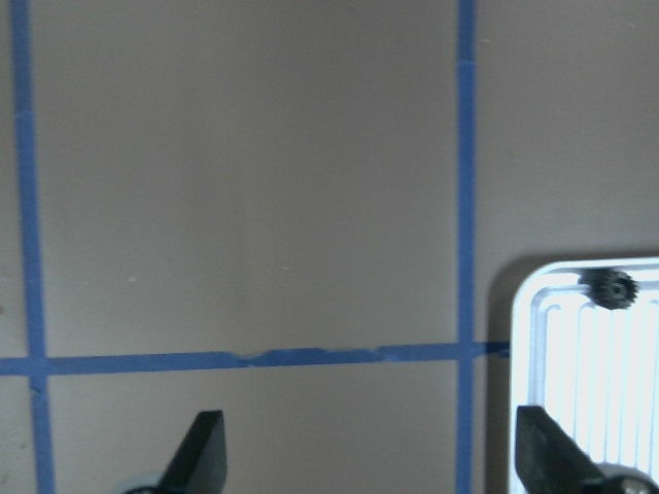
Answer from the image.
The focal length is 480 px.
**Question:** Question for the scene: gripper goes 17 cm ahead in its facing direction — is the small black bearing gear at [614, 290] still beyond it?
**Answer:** No

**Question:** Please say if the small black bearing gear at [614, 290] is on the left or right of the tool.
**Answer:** Right

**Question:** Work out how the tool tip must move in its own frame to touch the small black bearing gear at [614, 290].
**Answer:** Right by 14.8 cm; up by 2.0 cm; forward by 11.4 cm

